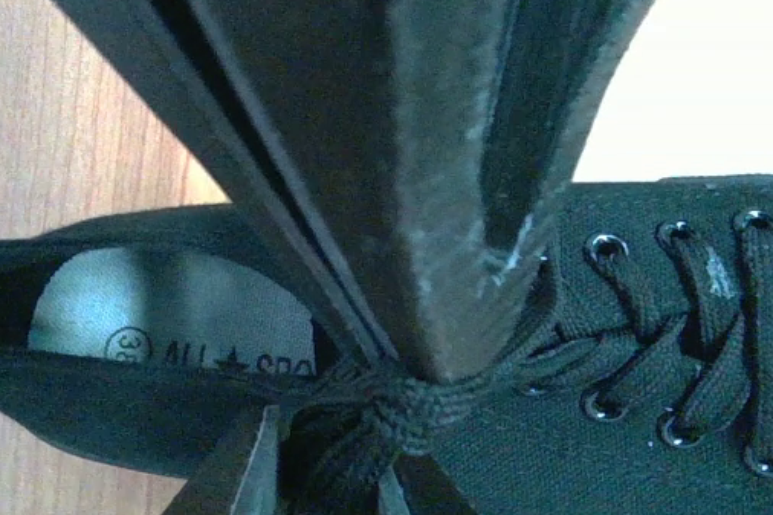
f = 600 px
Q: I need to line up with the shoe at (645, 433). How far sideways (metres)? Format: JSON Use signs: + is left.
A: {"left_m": -0.068}
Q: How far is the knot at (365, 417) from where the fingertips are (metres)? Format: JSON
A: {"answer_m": 0.022}
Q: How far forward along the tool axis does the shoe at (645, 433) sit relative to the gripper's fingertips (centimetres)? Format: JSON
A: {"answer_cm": 2.4}
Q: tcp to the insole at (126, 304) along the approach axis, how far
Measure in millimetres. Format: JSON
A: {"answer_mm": 66}
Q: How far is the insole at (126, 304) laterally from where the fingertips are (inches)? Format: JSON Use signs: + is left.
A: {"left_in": 2.1}
